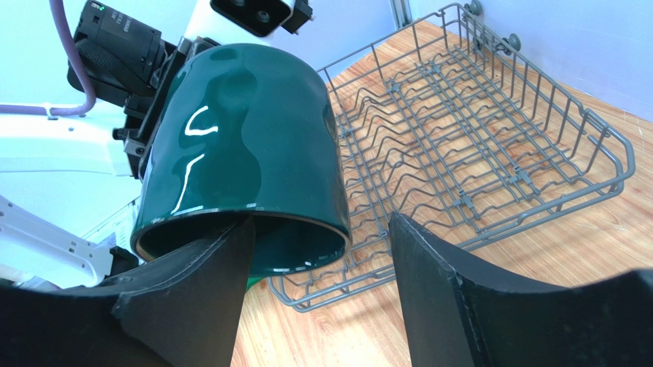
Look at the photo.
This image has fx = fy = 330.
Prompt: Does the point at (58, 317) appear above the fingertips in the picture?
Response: No.

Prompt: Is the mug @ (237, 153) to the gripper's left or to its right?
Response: Easy: left.

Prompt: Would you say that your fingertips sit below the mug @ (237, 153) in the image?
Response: Yes.

